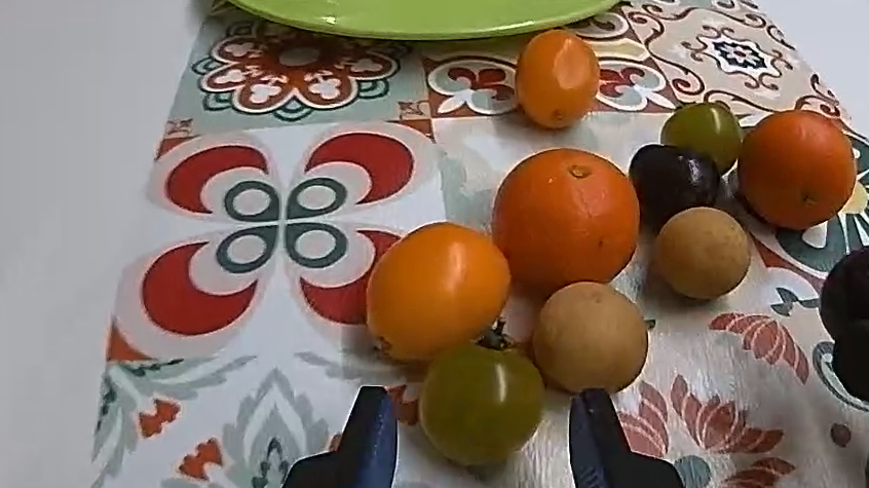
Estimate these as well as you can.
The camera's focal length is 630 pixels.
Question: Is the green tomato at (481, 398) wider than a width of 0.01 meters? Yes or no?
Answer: yes

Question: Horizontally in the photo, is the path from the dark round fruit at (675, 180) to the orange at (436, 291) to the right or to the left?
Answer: left

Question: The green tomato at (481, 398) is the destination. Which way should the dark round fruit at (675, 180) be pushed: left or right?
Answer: left

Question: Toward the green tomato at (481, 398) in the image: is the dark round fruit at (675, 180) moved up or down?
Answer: down

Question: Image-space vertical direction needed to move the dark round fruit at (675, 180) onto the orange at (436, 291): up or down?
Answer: down

